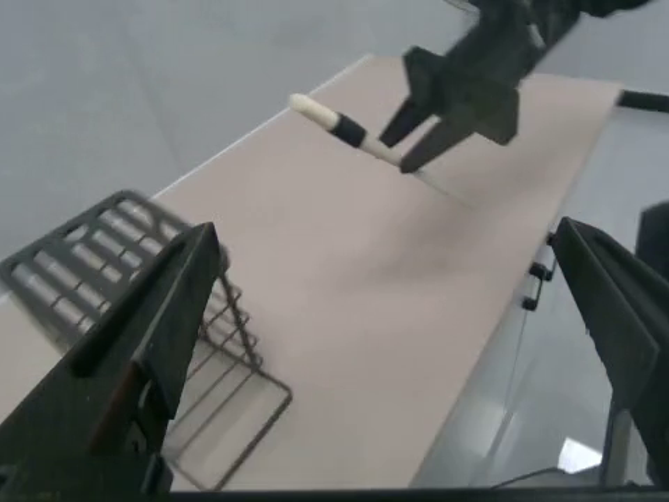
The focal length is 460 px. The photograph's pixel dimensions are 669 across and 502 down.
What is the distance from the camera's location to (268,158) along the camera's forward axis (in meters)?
0.838

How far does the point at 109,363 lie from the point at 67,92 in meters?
0.668

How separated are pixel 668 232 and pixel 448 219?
0.286 metres

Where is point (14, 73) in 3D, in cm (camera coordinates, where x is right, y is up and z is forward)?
(-38.7, 21.6, 56.7)

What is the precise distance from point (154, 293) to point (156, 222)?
26.5 centimetres

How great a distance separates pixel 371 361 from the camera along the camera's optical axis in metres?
0.484

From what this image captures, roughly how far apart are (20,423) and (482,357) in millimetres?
454

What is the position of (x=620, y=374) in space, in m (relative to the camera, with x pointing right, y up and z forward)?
(0.062, -0.027, 0.094)

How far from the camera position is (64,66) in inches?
24.03

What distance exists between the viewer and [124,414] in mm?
78

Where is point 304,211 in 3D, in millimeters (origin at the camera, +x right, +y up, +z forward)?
(-46, 61, 702)

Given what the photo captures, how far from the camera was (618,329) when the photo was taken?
9.4 cm

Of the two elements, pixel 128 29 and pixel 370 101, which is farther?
pixel 370 101

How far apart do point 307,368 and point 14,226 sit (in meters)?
0.442

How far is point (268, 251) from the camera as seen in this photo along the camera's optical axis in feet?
2.095

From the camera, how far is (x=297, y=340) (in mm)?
516

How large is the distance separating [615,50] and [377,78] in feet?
6.063

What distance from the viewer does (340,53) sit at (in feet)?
3.649

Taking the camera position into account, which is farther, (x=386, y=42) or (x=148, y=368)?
(x=386, y=42)

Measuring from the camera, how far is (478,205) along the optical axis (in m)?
0.667

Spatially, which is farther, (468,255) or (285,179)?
(285,179)

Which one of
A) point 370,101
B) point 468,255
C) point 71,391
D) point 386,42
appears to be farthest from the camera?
point 386,42

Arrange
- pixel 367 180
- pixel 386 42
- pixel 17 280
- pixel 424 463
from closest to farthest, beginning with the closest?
pixel 17 280
pixel 424 463
pixel 367 180
pixel 386 42
